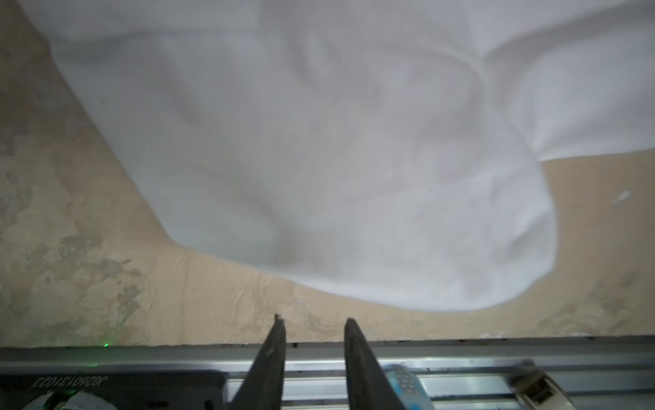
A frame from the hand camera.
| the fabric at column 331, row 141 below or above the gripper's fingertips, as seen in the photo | above |
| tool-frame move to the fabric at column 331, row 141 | 0.4 inches right, 2.3 inches up, 2.4 inches forward |
